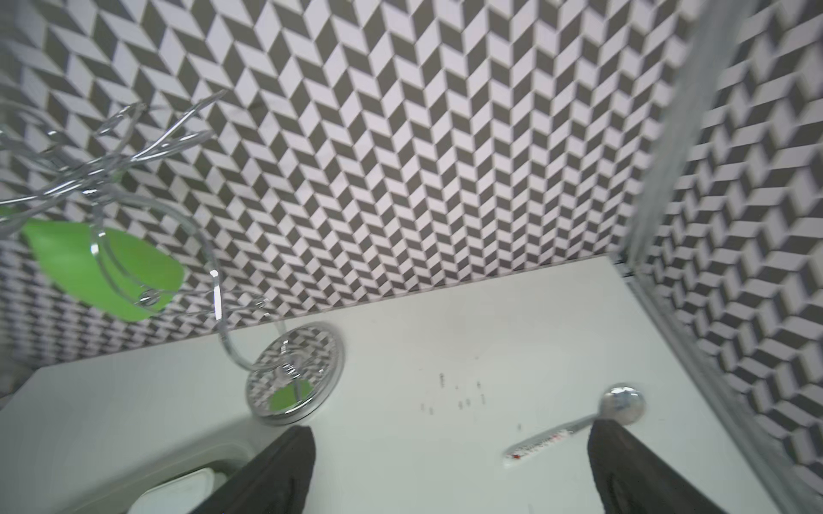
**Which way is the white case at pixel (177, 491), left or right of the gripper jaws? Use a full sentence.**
Aligning the TCP with the white case requires a shift to the left.

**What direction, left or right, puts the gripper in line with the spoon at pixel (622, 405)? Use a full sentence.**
Compared with the jaws, the spoon is off to the right.

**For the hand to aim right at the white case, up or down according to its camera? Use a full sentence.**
Aiming the end effector at the white case requires, in the camera image, a move down.

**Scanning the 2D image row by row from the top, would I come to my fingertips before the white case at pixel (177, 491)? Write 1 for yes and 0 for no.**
1.

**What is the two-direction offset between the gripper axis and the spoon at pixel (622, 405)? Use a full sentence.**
In the tool frame, pointing the fingers straight at the spoon at pixel (622, 405) calls for a shift of 0.234 metres right and 0.210 metres down.

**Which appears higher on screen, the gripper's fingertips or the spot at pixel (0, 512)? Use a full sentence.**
The gripper's fingertips are higher in the photo.

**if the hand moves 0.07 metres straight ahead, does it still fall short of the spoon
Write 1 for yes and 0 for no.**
1

